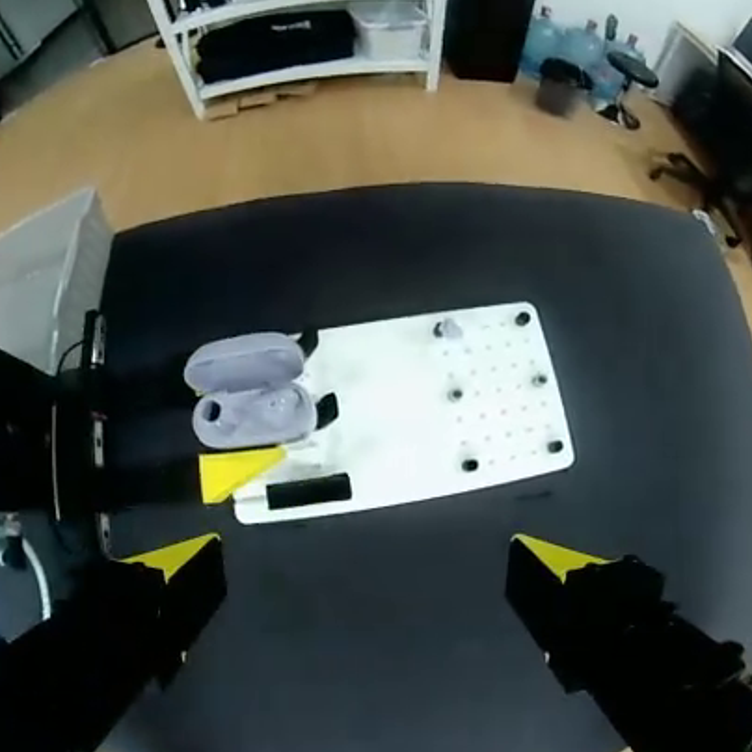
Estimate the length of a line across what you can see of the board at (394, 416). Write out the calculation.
True span ≈ 15.9 cm
Edge pixels: (379, 320), (407, 500)
Span in pixels = sqrt((407 - 379)^2 + (500 - 320)^2) = 182 px
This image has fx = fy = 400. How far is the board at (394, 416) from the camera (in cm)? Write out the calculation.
Distance = focal length * true span / span in pixels = 400 * 15.9 / 182 = 34.9 cm
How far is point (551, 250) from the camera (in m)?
0.376
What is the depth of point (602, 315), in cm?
36.0
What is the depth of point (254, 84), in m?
1.318
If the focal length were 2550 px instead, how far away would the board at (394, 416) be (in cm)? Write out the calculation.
Distance = focal length * true span / span in pixels = 2550 * 15.9 / 182 = 222.8 cm
